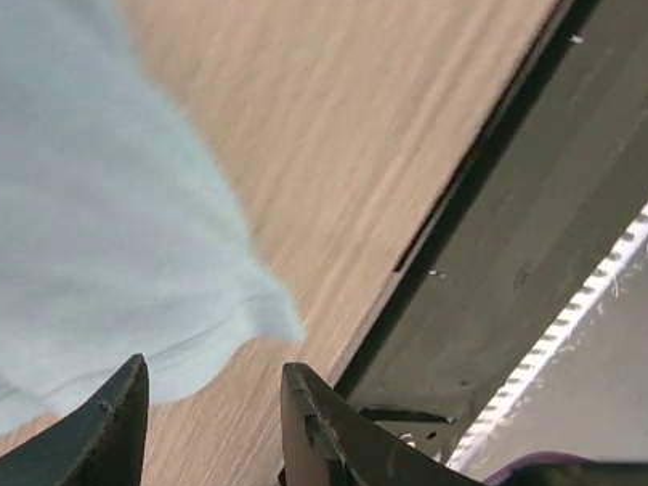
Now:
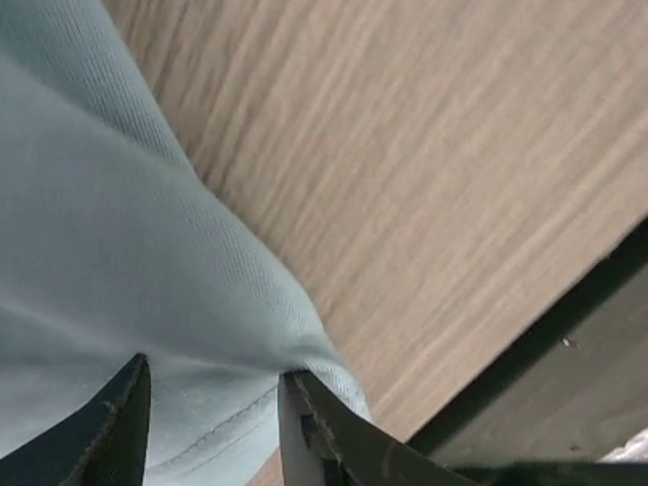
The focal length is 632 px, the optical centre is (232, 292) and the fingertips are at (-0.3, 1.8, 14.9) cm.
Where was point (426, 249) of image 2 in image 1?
[316, 181]
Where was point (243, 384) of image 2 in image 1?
[195, 312]
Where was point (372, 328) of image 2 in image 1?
[288, 250]
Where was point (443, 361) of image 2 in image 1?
[344, 289]
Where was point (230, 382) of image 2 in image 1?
[183, 310]
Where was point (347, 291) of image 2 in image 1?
[266, 213]
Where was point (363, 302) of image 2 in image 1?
[279, 224]
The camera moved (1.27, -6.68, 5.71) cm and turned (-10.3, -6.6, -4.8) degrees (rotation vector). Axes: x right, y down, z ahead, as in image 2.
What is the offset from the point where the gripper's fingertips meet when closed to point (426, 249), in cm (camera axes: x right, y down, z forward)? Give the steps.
Match in image 1: (316, 181)
Lens distortion: small
With the camera's turn undone = (316, 181) rotated by (10.3, 6.6, 4.8) degrees = (413, 66)
Disparity in y = 66 - 249 = -183 px
Pixels from centre = 66 - 292 = -226 px
Depth = (focal length * move down - pixels from centre * move ahead) / disparity = (632 * (-6.68) - (-226) * 5.71) / (-183) = (-4221.76 - (-1290.46)) / (-183) = -2931.3 / (-183) = 16.0 cm
Right of the camera = (x - centre x) * depth / focal length = (426 - 232) * 16.0 / 632 = 4.9 cm
Down from the camera = (y - centre y) * depth / focal length = (249 - 292) * 16.0 / 632 = -1.1 cm
Offset = (right, down, depth) - fingertips = (4.9, -1.1, 16.0) - (-0.3, 1.8, 14.9) = (5.2, -2.9, 1.1) cm
Between the fingers? no
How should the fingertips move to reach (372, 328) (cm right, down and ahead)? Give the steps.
Match in image 1: (288, 250)
Lens distortion: small
With the camera's turn undone = (288, 250) rotated by (10.3, 6.6, 4.8) degrees = (374, 140)
Disparity in y = 140 - 328 = -188 px
Pixels from centre = 140 - 292 = -152 px
Depth = (focal length * move down - pixels from centre * move ahead) / disparity = (632 * (-6.68) - (-152) * 5.71) / (-188) = (-4221.76 - (-867.92)) / (-188) = -3353.84 / (-188) = 17.8 cm
Right of the camera = (x - centre x) * depth / focal length = (372 - 232) * 17.8 / 632 = 3.9 cm
Down from the camera = (y - centre y) * depth / focal length = (328 - 292) * 17.8 / 632 = 1.0 cm
Offset = (right, down, depth) - fingertips = (3.9, 1.0, 17.8) - (-0.3, 1.8, 14.9) = (4.2, -0.8, 2.9) cm
Between the fingers? no
